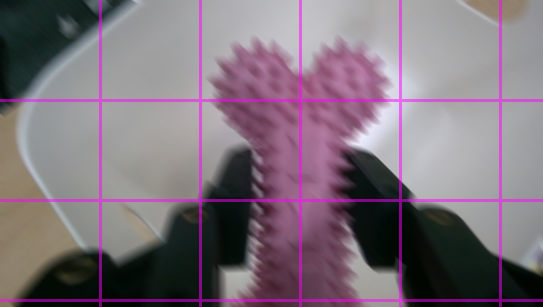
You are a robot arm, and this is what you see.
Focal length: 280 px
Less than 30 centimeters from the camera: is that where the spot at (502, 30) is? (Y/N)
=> Y
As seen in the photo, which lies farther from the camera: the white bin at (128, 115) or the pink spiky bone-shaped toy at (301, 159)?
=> the white bin
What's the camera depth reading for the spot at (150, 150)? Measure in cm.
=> approximately 19.7 centimeters
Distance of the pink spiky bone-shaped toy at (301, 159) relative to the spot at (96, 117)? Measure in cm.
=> approximately 11.8 centimeters
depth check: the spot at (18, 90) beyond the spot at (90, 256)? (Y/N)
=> Y
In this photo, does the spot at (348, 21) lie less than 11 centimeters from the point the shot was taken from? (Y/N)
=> N
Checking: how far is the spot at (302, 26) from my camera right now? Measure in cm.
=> approximately 25.0 centimeters
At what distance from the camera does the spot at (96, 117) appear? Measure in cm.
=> approximately 14.0 centimeters
